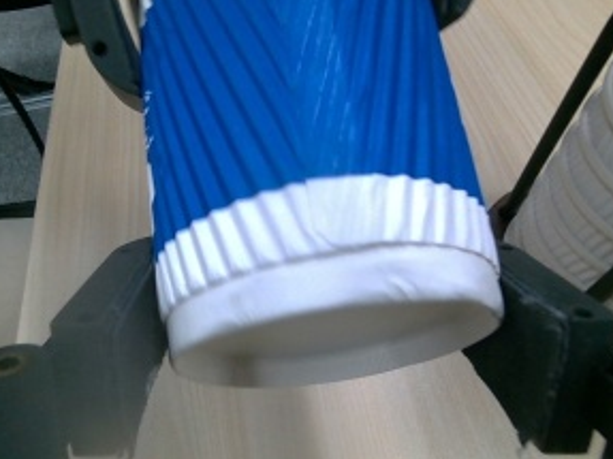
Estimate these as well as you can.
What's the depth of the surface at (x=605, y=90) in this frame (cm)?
It's roughly 15.1cm from the lens.
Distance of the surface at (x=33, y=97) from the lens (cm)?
It's 131.2cm away.
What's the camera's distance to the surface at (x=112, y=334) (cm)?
6.3cm from the camera.
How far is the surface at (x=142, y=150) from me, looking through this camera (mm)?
About 284mm.
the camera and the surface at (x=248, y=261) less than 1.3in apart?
No.
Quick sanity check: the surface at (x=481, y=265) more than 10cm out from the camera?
No.
